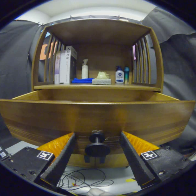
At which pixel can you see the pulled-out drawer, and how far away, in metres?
[96,116], 0.135 metres

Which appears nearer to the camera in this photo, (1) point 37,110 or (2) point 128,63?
(1) point 37,110

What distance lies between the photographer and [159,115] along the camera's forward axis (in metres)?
0.139

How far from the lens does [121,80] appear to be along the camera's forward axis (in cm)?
68.8

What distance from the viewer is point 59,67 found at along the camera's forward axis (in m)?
0.526

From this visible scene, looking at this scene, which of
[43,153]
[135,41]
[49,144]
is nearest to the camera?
[43,153]

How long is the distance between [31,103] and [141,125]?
21.2 cm

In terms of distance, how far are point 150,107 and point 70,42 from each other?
0.729 meters

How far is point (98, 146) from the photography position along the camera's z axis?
0.104 meters

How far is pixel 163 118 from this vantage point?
0.468 ft

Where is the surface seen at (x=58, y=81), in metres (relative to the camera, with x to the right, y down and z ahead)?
(-0.271, -0.131, 0.544)

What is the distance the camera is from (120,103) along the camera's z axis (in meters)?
0.131

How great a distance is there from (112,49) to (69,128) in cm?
78.9

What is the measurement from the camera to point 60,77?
1.790ft

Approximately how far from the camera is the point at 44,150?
7.4 centimetres

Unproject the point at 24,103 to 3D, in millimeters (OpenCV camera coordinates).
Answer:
(-146, 13, 127)

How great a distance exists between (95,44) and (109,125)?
771mm
